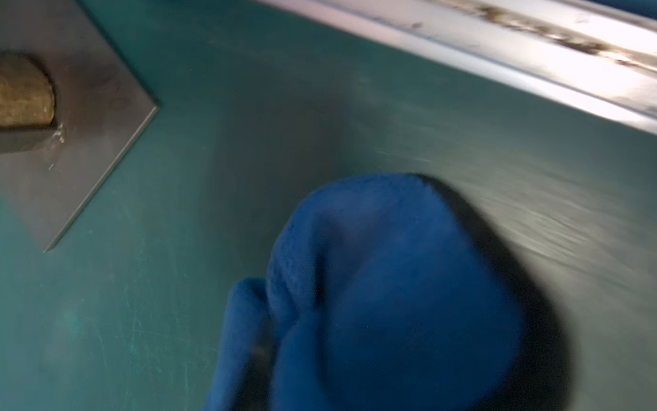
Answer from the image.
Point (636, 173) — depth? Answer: 138 millimeters
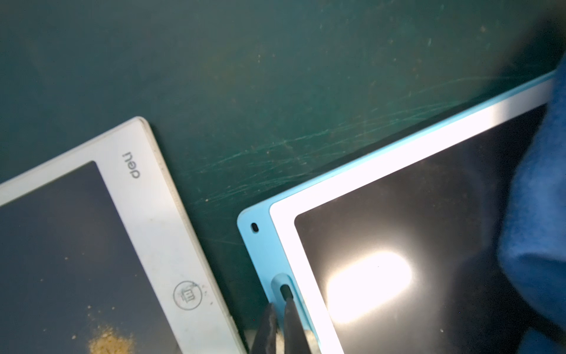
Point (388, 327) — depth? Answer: 97 millimeters
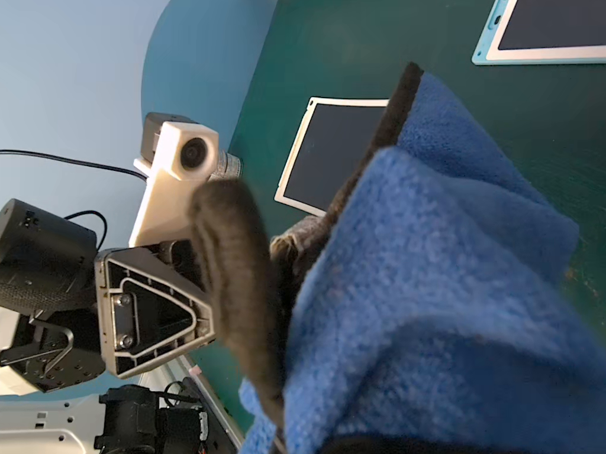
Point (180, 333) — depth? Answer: 226 millimeters
